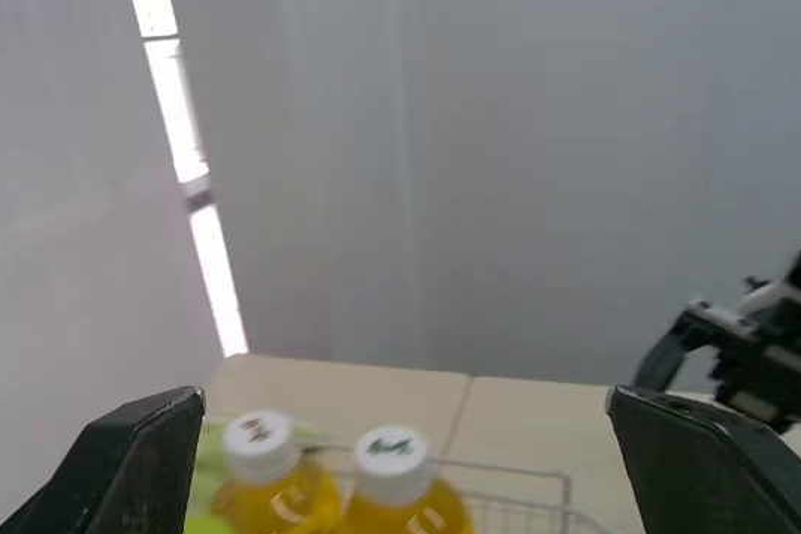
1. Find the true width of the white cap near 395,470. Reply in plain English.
About 1.2 inches, judging by the image.
